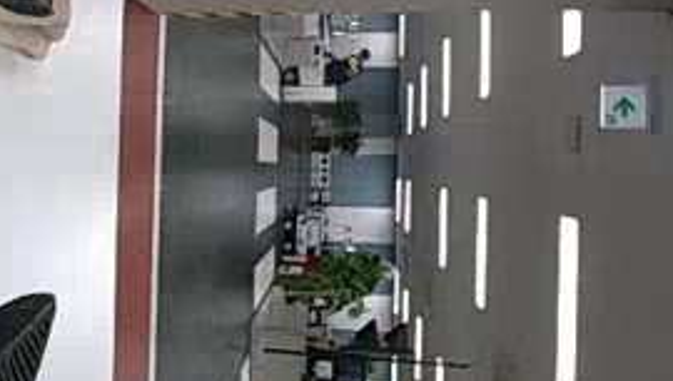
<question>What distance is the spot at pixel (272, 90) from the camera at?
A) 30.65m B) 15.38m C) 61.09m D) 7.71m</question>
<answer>D</answer>
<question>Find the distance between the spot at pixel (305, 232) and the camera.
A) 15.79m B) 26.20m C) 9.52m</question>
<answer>C</answer>
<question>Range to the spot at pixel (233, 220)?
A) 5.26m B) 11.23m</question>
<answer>A</answer>
